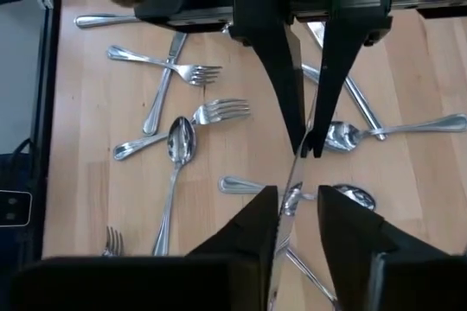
Suppose the spoon at column 181, row 141 were carried across to the other side of the gripper. Would the gripper then be to the right of it, as the camera sees it?
no
Suppose the robot wants the knife at column 352, row 86 dead centre in its view. Should it rotate the camera right or left?
right
If this photo were flipped upside down, would the spoon at column 181, row 141 appear above the fork at column 198, row 74?
yes
To keep the knife at column 352, row 86 from colliding with the fork at column 198, row 74, which sideways direction in the image should it not be moved, right or left?
left
Should a stitched panorama frame go on the right or left edge to reveal more space on the fork at column 198, row 74's side of the gripper?
left
